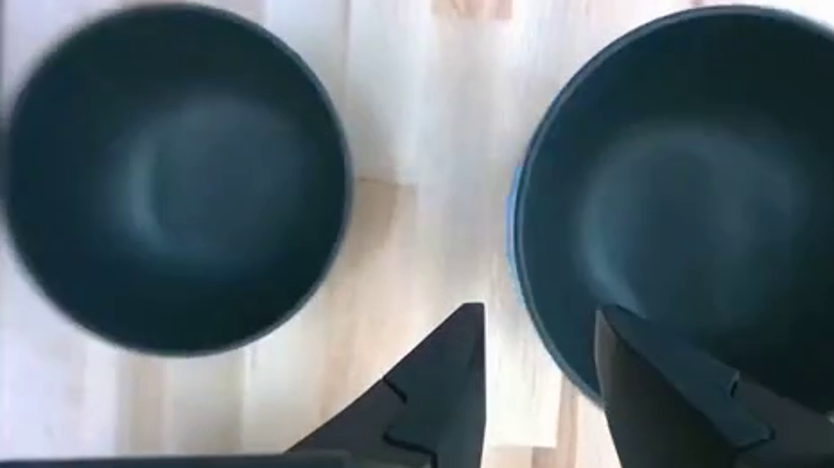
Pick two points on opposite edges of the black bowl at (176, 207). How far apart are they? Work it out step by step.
Physical span ≈ 14.7 cm
Edges: (178, 6), (178, 354)
Span in pixels = 354 − 6 = 348 px
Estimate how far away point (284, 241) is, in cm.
29.5
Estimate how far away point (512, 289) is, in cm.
32.4
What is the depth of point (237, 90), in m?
0.284
